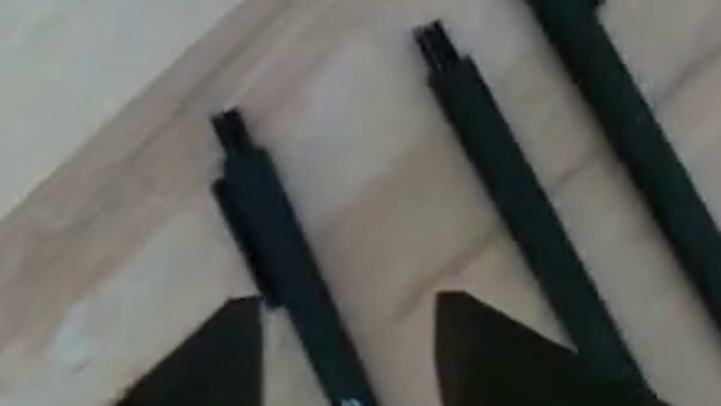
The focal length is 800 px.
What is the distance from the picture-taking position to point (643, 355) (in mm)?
183

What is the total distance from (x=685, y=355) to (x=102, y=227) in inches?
5.13

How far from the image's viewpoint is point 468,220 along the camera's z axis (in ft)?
0.572

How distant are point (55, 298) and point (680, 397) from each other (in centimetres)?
13.9

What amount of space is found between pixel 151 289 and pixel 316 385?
4.1 centimetres

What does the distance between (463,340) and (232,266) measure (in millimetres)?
85

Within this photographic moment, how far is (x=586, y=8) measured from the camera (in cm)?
16.6

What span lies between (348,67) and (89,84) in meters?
0.054

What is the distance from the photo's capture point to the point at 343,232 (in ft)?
0.562

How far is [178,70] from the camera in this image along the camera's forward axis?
0.532 ft

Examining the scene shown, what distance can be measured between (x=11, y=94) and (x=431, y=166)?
90 mm

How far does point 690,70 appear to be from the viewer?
0.176 metres

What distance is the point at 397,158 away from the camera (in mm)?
171

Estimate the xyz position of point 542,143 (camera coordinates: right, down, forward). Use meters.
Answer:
(0.038, -0.013, 0.174)

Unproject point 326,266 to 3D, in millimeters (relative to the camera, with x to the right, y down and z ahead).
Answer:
(-8, 14, 172)

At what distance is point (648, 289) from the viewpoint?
18.2cm

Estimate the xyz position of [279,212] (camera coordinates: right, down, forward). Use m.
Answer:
(-0.017, 0.002, 0.164)

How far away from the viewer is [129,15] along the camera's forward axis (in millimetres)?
159
